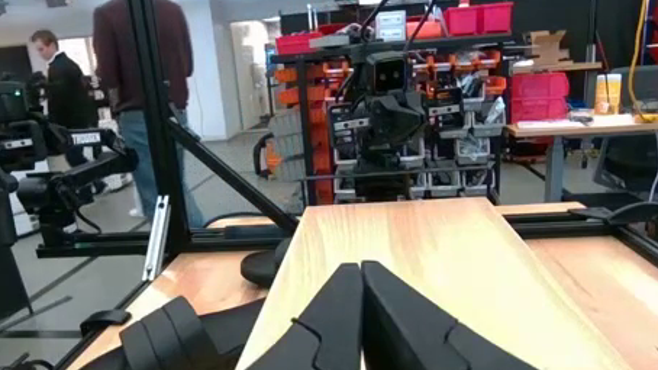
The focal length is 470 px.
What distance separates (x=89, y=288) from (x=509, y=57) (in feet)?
7.721

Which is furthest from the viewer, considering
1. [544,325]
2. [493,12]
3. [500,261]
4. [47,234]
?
[493,12]

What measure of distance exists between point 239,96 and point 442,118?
3180mm

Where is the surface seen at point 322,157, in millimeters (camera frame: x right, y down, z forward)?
(-38, -149, 2606)

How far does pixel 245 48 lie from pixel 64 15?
68.51 inches

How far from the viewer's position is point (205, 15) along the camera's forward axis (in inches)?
185.84

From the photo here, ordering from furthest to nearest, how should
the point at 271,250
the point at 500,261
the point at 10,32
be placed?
the point at 10,32, the point at 271,250, the point at 500,261

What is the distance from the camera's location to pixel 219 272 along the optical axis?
717mm

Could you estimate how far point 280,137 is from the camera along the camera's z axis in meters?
2.852

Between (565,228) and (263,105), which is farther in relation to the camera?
(263,105)

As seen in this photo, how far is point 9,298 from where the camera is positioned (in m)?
2.085

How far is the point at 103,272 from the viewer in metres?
2.577

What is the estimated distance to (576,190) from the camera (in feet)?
8.974

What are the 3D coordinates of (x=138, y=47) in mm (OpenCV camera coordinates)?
(-294, -212, 724)

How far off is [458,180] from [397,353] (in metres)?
2.256

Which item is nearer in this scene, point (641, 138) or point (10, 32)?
point (641, 138)

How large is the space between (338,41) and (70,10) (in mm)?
3529

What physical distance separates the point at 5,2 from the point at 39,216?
4.758m

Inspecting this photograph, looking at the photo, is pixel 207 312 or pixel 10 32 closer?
pixel 207 312

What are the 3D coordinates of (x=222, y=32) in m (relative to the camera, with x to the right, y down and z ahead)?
(-1.082, -1.536, 4.794)

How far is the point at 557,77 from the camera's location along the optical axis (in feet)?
7.440

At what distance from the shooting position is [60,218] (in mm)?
836

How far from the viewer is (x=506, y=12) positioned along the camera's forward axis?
2100mm
